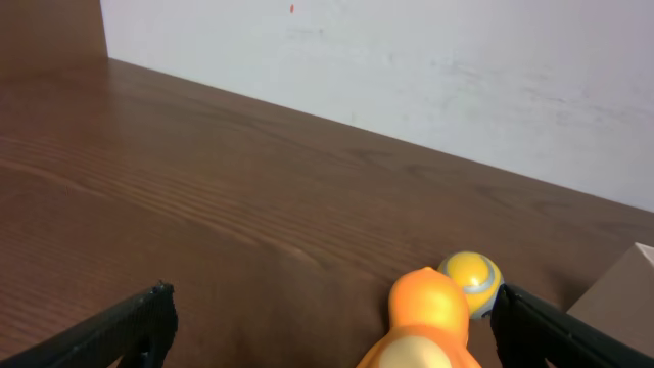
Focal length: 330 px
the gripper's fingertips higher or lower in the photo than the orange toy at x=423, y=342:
higher
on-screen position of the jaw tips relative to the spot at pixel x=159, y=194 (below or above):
below
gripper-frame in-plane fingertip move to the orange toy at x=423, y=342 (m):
right by 0.058; down by 0.104
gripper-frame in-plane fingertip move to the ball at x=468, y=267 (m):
right by 0.120; down by 0.116
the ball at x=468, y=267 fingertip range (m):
0.226
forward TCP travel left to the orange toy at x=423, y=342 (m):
0.069
